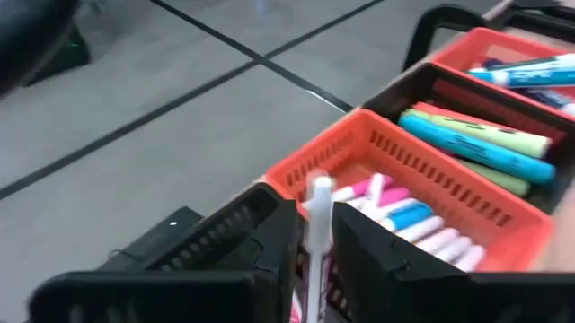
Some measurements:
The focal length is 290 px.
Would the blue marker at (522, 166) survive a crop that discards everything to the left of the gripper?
yes

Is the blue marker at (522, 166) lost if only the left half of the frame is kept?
yes

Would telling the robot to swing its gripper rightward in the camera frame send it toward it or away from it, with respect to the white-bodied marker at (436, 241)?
toward it

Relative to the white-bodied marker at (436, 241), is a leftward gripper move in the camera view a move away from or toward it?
away from

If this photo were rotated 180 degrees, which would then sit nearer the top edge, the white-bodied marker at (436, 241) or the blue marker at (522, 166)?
the white-bodied marker

